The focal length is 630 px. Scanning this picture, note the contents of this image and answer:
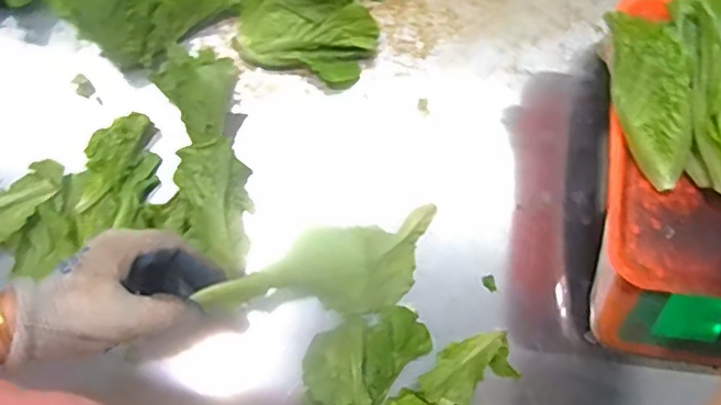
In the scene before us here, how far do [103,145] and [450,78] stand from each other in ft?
1.087

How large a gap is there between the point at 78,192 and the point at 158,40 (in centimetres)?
15.7

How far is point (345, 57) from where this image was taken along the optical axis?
59.1cm

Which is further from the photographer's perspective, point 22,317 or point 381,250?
point 381,250

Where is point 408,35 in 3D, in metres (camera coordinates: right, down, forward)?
(0.047, -0.164, 0.613)

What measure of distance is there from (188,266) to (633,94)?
346 mm

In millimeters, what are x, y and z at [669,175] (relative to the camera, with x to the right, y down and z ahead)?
(229, -20, 469)

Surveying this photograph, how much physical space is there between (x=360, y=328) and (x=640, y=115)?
0.281 metres

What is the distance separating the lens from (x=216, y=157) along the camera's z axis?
0.534 meters

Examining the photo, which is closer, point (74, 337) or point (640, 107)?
point (74, 337)

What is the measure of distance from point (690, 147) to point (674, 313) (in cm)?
14.6

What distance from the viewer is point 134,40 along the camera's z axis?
0.549m

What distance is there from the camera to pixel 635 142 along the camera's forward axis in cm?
47.1

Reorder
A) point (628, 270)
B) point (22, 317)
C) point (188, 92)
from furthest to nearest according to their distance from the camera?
1. point (188, 92)
2. point (628, 270)
3. point (22, 317)

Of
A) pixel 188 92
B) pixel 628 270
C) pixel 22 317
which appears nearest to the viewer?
pixel 22 317

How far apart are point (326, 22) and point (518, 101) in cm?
20.0

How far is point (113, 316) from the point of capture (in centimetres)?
39.4

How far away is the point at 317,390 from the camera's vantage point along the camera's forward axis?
53.7 centimetres

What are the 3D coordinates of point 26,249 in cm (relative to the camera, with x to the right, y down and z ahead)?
(-29.7, 4.2, 54.9)

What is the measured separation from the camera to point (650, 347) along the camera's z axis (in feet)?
1.797

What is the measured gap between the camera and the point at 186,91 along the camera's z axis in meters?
0.535

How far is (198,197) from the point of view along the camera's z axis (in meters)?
0.537

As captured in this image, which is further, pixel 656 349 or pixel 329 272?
pixel 656 349
